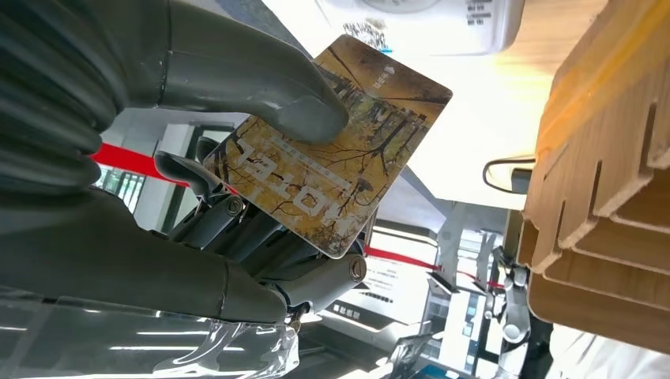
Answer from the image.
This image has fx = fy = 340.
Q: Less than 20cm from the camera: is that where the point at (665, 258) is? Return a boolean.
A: true
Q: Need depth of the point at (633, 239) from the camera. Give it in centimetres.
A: The depth is 12.0cm.
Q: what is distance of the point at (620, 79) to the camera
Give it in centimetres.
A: Estimated at 12.0cm.
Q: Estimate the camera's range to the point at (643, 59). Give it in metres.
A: Roughly 0.108m from the viewpoint.
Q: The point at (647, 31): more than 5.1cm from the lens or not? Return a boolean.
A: true
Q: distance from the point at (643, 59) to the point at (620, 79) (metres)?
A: About 0.013m, straight-line.
